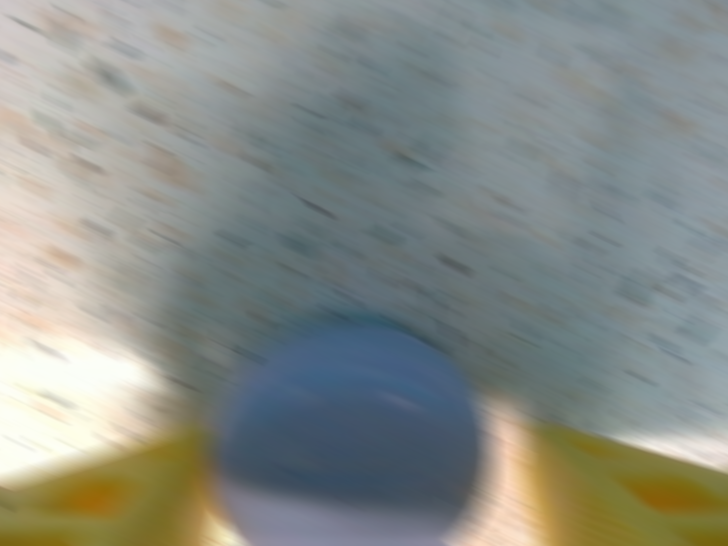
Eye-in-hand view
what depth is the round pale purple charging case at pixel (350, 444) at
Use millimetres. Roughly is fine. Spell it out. seventy-four millimetres
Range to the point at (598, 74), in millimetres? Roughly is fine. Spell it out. seventy-five millimetres
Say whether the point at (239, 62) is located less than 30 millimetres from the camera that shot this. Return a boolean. false
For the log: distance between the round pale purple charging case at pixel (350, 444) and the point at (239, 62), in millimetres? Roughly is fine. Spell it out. sixty-two millimetres
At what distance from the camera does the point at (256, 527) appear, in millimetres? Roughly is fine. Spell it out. seventy-nine millimetres
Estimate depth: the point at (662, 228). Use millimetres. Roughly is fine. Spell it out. eighty-three millimetres
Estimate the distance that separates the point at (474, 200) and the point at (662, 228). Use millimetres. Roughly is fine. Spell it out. thirty-five millimetres
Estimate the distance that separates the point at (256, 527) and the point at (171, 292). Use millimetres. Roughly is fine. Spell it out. forty-three millimetres
